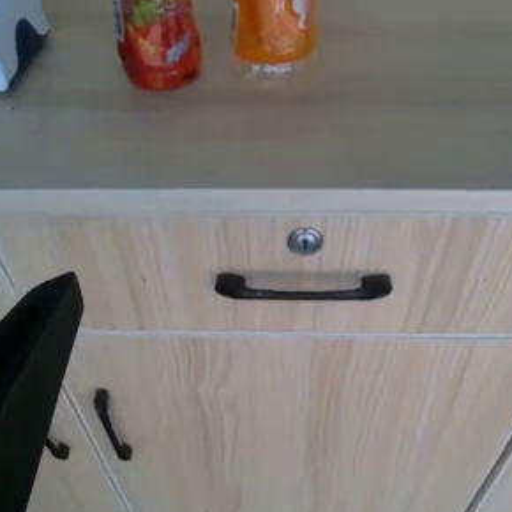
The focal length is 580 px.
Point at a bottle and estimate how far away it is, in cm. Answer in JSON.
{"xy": [156, 29], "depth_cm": 39.6}
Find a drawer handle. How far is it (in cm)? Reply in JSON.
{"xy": [376, 286], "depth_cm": 37.2}
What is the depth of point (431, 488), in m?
0.651
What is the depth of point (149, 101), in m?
0.403
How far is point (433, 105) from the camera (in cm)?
39.1
